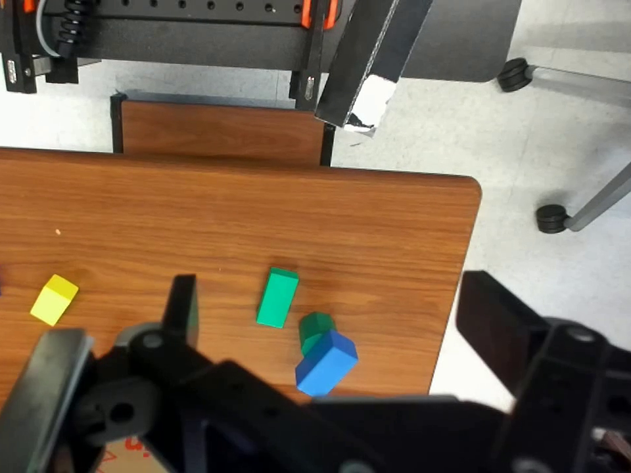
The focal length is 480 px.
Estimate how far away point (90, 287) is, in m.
0.510
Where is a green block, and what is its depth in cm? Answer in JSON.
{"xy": [279, 294], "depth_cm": 48.6}
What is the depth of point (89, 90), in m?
1.127
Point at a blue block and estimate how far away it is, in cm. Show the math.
Position in the image: (331, 359)
Edges: (302, 392), (348, 339)
Apparent size = sqrt((348 - 302)^2 + (392 - 339)^2) = 70 px
True size: about 6.9 cm
Distance from the camera = focal length * true size / apparent size = 480 * 6.9 / 70 = 47.3 cm
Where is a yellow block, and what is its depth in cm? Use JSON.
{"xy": [60, 290], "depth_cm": 49.4}
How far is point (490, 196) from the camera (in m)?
1.203
